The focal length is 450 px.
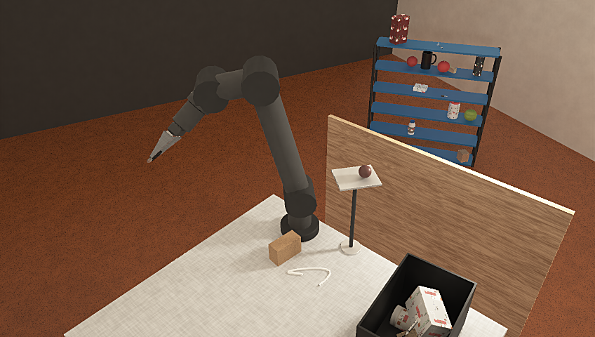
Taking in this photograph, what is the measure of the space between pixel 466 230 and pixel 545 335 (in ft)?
2.861

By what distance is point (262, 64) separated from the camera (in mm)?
1248

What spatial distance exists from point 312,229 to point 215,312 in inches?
17.22

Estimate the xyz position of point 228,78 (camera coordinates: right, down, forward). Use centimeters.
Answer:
(-20.0, -26.0, 130.0)

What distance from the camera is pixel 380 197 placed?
1.905 meters

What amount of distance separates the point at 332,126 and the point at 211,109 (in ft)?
2.257

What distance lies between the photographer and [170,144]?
142.6 centimetres

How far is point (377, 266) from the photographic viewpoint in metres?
1.482

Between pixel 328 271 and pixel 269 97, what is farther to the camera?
pixel 328 271

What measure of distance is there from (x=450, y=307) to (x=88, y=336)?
3.412ft

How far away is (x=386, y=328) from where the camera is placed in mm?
1285

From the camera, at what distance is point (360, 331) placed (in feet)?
3.613

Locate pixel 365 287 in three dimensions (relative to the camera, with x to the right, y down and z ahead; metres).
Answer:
(0.215, 0.373, 1.412)

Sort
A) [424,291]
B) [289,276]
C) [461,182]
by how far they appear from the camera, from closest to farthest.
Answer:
[424,291] → [289,276] → [461,182]

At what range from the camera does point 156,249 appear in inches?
102.02

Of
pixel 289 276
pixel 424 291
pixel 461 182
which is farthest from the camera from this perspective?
pixel 461 182

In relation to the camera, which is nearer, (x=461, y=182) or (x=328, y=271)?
(x=328, y=271)

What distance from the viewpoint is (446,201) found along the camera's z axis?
1.676 metres

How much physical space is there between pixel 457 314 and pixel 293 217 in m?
0.593

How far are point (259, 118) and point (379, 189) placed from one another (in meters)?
0.755

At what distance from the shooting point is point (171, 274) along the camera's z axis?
1.465 m

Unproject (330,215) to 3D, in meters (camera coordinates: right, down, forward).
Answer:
(0.159, 0.231, 2.198)
